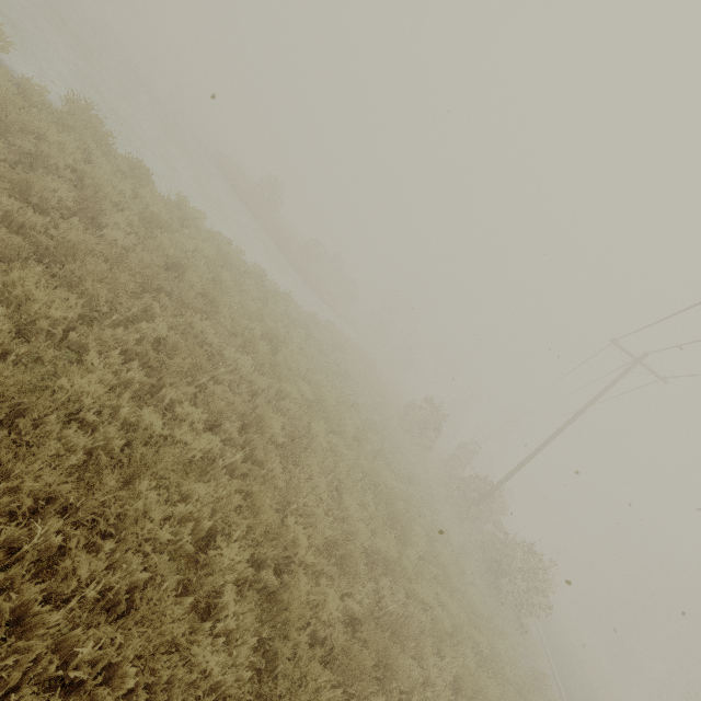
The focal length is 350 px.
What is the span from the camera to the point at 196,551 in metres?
4.07

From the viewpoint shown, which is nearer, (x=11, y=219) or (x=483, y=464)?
(x=11, y=219)

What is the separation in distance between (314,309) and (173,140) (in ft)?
37.8

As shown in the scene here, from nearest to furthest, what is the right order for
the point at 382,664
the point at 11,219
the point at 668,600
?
1. the point at 11,219
2. the point at 382,664
3. the point at 668,600

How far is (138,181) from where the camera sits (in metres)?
8.53

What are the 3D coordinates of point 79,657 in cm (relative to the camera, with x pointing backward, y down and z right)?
(-242, 212, -187)

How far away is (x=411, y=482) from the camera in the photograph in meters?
14.0

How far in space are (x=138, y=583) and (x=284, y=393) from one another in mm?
5279

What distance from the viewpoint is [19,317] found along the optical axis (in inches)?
141

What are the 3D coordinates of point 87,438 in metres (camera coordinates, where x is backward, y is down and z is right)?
(-3.48, 0.88, -2.61)

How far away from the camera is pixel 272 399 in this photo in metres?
7.87

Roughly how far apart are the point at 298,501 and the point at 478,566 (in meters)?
12.2

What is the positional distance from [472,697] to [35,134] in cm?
1312

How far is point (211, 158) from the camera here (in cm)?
2439

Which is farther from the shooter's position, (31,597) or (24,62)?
(24,62)

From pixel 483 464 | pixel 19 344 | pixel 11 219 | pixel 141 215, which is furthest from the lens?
pixel 483 464

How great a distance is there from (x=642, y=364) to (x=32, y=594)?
21.7 metres

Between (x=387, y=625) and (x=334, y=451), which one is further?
(x=334, y=451)

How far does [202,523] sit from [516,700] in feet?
35.1

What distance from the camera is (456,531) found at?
14867mm

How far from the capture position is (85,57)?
13.2m

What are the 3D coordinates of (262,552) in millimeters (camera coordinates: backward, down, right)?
(-4484, 2586, -1128)

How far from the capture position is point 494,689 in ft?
24.9
